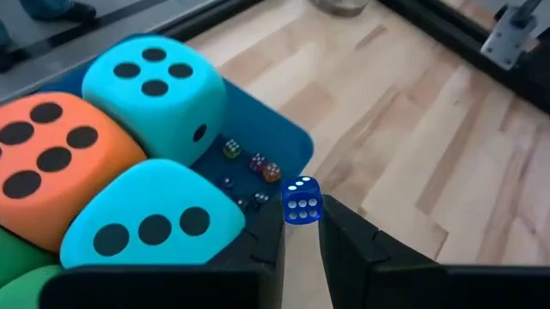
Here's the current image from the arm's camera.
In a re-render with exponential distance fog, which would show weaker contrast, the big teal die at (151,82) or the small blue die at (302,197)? The big teal die.
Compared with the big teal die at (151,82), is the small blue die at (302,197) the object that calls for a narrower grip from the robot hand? Yes.
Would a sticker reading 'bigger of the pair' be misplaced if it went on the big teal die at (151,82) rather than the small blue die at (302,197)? No.
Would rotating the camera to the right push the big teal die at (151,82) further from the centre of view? Yes.
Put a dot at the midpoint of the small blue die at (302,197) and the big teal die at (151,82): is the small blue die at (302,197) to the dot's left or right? Right.
